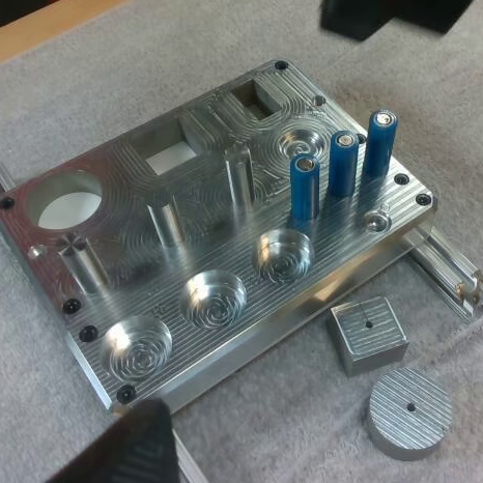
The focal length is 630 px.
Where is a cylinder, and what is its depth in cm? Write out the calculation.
Position in the image: (342, 141)
Edges: (330, 163), (357, 164)
Size in pixels = sqrt((357 - 330)^2 + (164 - 163)^2) = 27 px
True size: about 1.7 cm
Depth = focal length * true size / size in pixels = 630 * 1.7 / 27 = 39.7 cm
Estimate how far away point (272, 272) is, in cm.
39.6
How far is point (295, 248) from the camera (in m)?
0.406
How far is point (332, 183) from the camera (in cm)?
41.9
